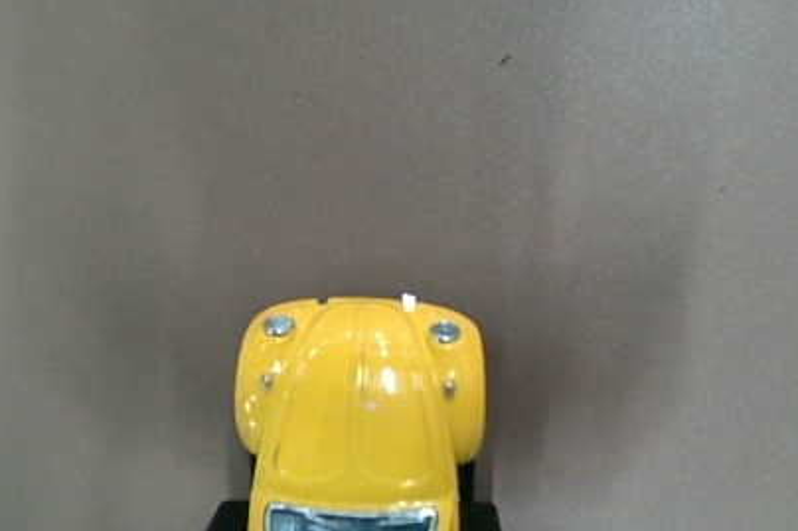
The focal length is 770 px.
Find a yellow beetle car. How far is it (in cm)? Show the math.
Location: (360, 391)
Opposite edges: (249, 517), (457, 517)
Apparent size = 457 - 249 = 208 px
Actual size ≈ 3.5 cm
Depth = focal length · actual size / apparent size = 770 · 3.5 / 208 = 13.0 cm
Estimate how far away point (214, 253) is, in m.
0.153
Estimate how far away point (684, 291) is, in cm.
14.4
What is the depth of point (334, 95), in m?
0.147
